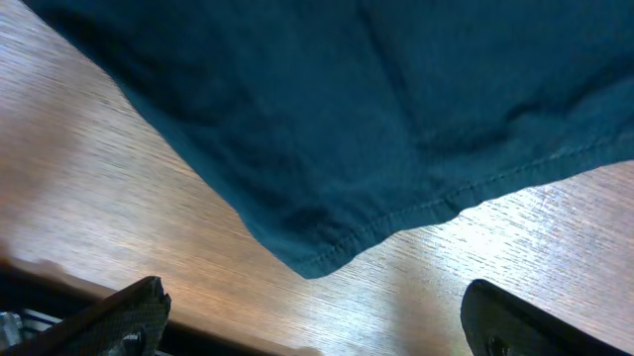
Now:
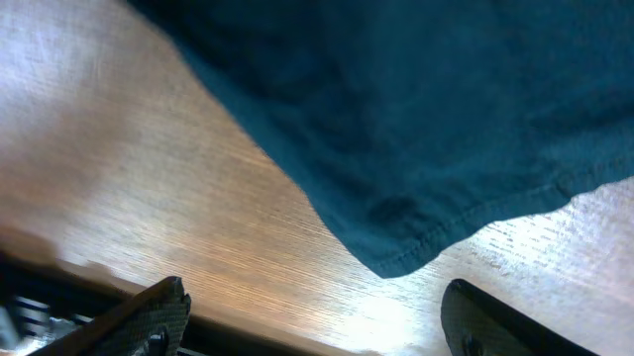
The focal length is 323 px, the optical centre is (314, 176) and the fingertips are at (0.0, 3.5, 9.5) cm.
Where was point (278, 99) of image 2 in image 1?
[197, 121]
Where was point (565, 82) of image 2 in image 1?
[441, 113]
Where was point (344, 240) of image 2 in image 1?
[265, 244]
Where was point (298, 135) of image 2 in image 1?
[216, 153]
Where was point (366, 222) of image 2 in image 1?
[281, 228]
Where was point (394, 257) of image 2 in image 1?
[311, 260]
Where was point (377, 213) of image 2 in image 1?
[292, 221]
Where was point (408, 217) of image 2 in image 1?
[322, 224]
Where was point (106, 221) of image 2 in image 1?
[53, 220]
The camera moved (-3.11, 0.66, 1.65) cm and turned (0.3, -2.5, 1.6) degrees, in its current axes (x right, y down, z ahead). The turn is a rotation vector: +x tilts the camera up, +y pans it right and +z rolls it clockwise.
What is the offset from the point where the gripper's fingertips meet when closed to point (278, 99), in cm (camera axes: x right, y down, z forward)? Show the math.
Same point in image 1: (197, 121)
Lens distortion: small
Corrected for the turn = (197, 121) rotated by (-0.3, 2.5, -1.6) degrees = (211, 127)
Shift in x = 211 − 278 = -67 px
Pixels from centre = 211 − 314 = -103 px
Depth = (focal length × move right − pixels from centre × move ahead) ÷ shift = (323 × (-3.11) − (-103) × 1.65) ÷ (-67) = (-1004.53 − (-169.95)) ÷ (-67) = -834.58 ÷ (-67) = 12.5 cm
Right of the camera = (x − centre x) × depth ÷ focal length = (278 − 314) × 12.5 ÷ 323 = -1.4 cm
Down from the camera = (y − centre y) × depth ÷ focal length = (99 − 176) × 12.5 ÷ 323 = -3.0 cm
From the fingertips = (right, down, depth) − fingertips = (-1.4, -3.0, 12.5) − (0.0, 3.5, 9.5) = (-1.4, -6.5, 3.0) cm
Would closing now pinch that exact spot? no
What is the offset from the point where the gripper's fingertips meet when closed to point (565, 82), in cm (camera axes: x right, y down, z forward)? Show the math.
Same point in image 1: (441, 113)
Lens distortion: small
Corrected for the turn = (441, 113) rotated by (-0.3, 2.5, -1.6) degrees = (456, 110)
Shift in x = 456 − 565 = -109 px
Pixels from centre = 456 − 314 = 142 px
Depth = (focal length × move right − pixels from centre × move ahead) ÷ shift = (323 × (-3.11) − 142 × 1.65) ÷ (-109) = (-1004.53 − 234.3) ÷ (-109) = -1238.83 ÷ (-109) = 11.4 cm
Right of the camera ≈ 9.0 cm
Down from the camera ≈ -3.4 cm
From the fingertips = (right, down, depth) − fingertips = (9.0, -3.4, 11.4) − (0.0, 3.5, 9.5) = (9.0, -6.9, 1.9) cm
Would closing now pinch that exact spot? no
